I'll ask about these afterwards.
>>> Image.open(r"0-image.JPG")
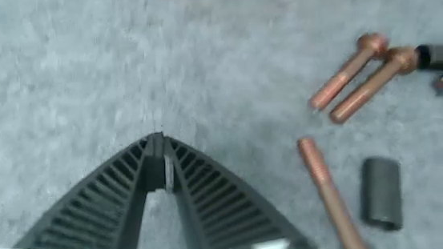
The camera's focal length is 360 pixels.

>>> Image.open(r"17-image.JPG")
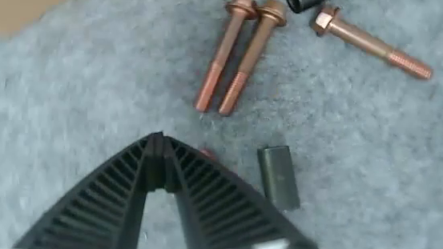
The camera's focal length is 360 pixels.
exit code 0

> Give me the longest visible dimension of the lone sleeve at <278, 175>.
34 millimetres
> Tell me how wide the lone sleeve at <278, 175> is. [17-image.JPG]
18 millimetres
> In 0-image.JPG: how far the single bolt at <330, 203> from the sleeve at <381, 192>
27 millimetres
